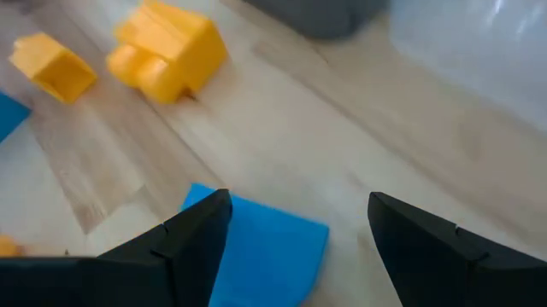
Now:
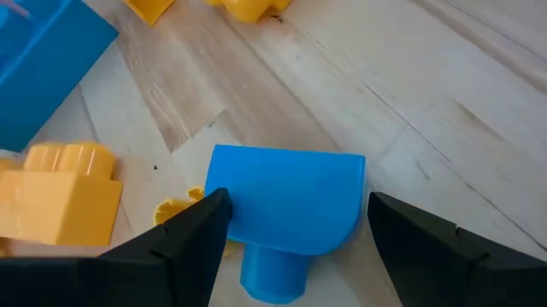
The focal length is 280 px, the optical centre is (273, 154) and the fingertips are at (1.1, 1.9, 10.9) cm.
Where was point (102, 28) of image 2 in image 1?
[10, 108]
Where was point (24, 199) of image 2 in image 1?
out of view
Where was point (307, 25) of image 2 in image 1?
[219, 104]
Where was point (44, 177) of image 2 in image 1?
out of view
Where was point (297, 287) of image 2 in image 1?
out of view
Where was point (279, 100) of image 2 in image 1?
[195, 172]
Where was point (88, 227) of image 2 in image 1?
out of view
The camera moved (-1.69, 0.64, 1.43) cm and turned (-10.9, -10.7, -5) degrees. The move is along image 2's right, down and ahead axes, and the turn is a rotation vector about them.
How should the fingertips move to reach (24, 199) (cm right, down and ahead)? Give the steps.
Same point in image 1: out of view, so can't triangulate
Depth by eye ≈ 15.5 cm
Right of the camera ≈ -14.0 cm
Down from the camera ≈ 2.5 cm
From the fingertips = (right, down, depth) - fingertips = (-14.0, 2.5, 15.5) - (1.1, 1.9, 10.9) = (-15.1, 0.6, 4.6) cm
Between the fingers? no
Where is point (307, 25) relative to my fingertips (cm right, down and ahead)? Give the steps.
Same point in image 1: (219, 104)
Lens distortion: small
Corrected for the turn = (219, 104) rotated by (10.9, 10.7, 5) degrees = (278, 45)
Disparity in x = 278 - 307 = -29 px
Pixels from centre = 278 - 273 = 5 px
Depth = (focal length × move right - pixels from centre × move ahead) / disparity = (280 × (-1.69) - 5 × 1.43) / (-29) = (-473.2 - 7.15) / (-29) = -480.35 / (-29) = 16.6 cm
Right of the camera ≈ 2.0 cm
Down from the camera ≈ -7.8 cm
From the fingertips = (right, down, depth) - fingertips = (2.0, -7.8, 16.6) - (1.1, 1.9, 10.9) = (0.9, -9.7, 5.7) cm
Between the fingers? no
